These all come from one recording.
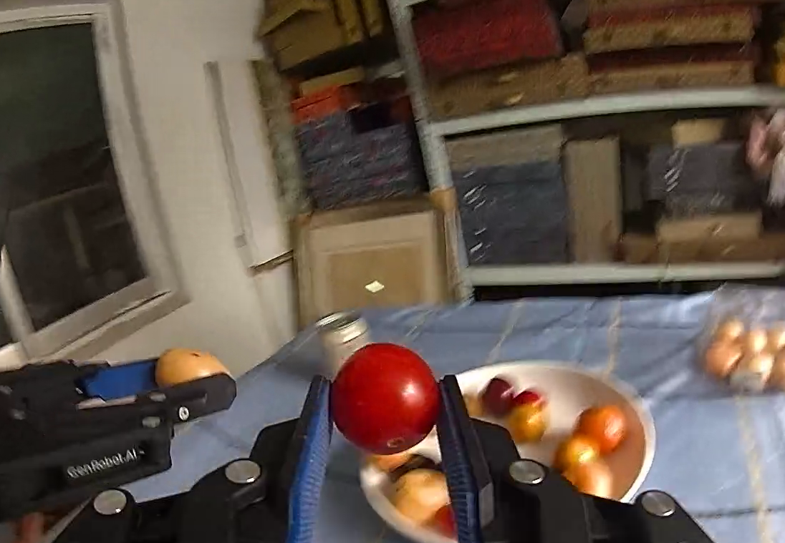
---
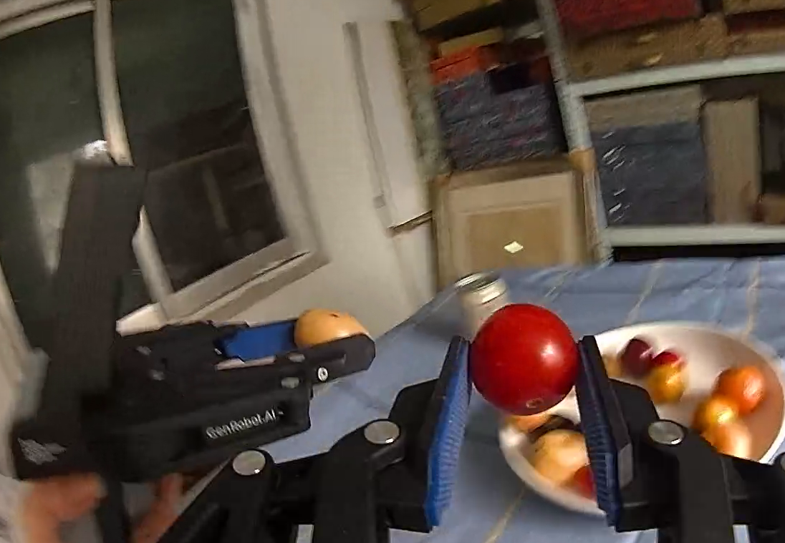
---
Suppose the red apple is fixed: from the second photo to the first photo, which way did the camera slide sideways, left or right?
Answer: Right.
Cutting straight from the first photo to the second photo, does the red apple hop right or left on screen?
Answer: Right.
